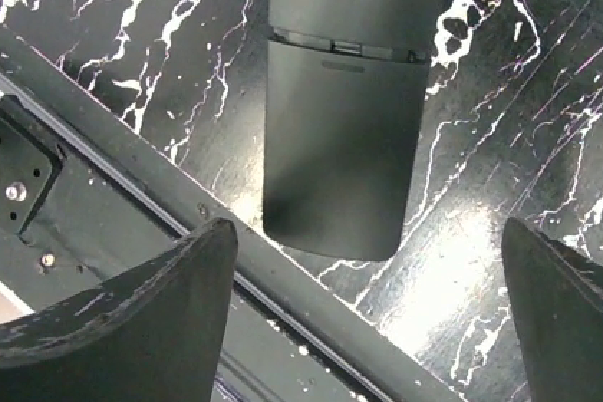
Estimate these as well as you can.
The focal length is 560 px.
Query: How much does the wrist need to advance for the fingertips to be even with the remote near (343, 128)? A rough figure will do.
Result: 1 cm
